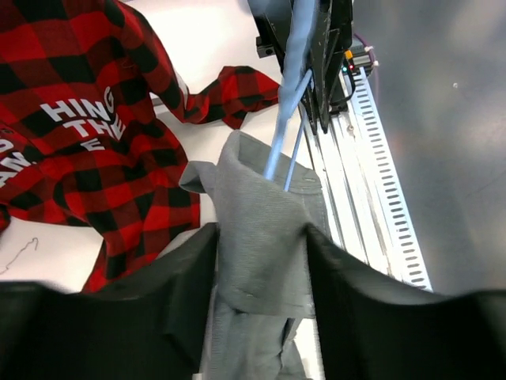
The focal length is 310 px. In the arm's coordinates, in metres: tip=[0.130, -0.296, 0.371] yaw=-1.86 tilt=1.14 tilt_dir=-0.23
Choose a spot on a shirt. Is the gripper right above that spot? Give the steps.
Shirt: pixel (261, 229)
Going straight down, the gripper lands at: (258, 230)
Error right in the image ≈ 0.003 m
Error up in the image ≈ -0.002 m
Image right, in the arm's axes = (cos(yaw), sin(yaw)) = (cos(-1.86), sin(-1.86)) = (-0.285, -0.958)
Image up, in the arm's axes = (-sin(yaw), cos(yaw)) = (0.958, -0.285)
Move = error right * image right + error up * image up = 0.003 * (-0.285, -0.958) + (-0.002) * (0.958, -0.285) = (-0.003, -0.002) m
Goal = tip + move = (0.130, -0.296) + (-0.003, -0.002) = (0.127, -0.298) m
Length of the move = sqrt((-0.003)^2 + (-0.002)^2) = 0.004 m
Lined up (within 0.02 m)? 0.004 < 0.02, so yes
